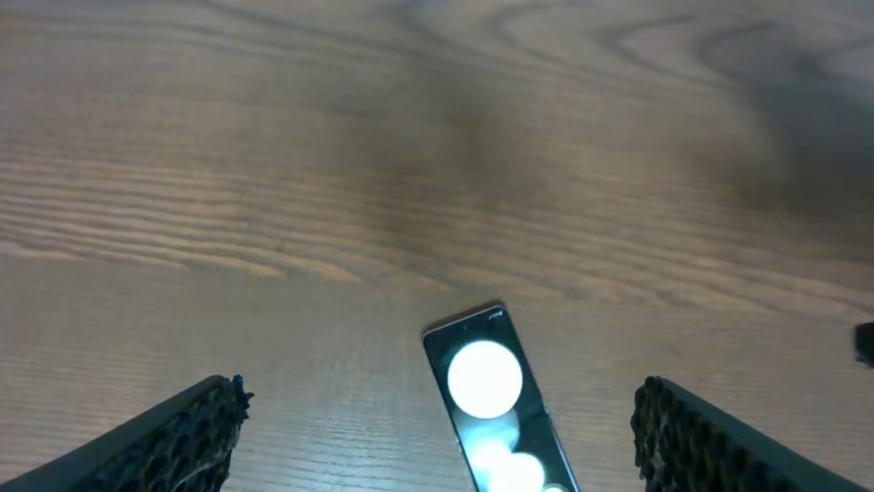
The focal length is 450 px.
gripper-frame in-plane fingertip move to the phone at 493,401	4.0 cm to the right and 17.4 cm down
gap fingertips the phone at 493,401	24.8 cm
